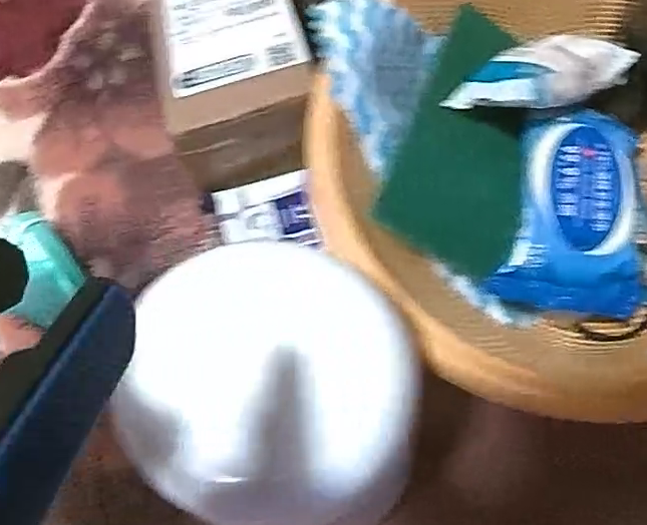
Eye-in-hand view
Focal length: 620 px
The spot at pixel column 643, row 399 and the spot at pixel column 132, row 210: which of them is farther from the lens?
The spot at pixel column 132, row 210, I'd say.
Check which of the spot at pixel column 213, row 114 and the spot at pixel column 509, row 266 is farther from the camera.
I think the spot at pixel column 213, row 114.
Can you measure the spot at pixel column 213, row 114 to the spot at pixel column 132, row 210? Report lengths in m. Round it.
roughly 0.10m
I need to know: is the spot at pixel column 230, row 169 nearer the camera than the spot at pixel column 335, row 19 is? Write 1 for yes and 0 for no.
0
